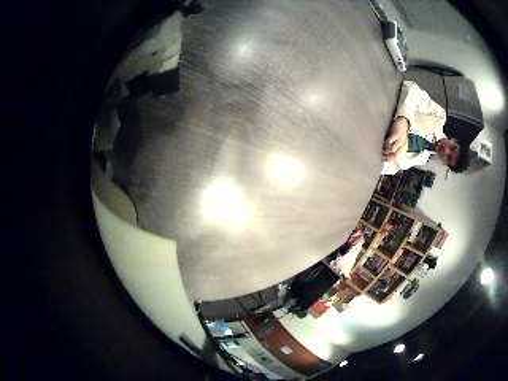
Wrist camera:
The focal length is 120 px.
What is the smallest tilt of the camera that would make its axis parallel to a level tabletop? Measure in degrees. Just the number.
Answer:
58
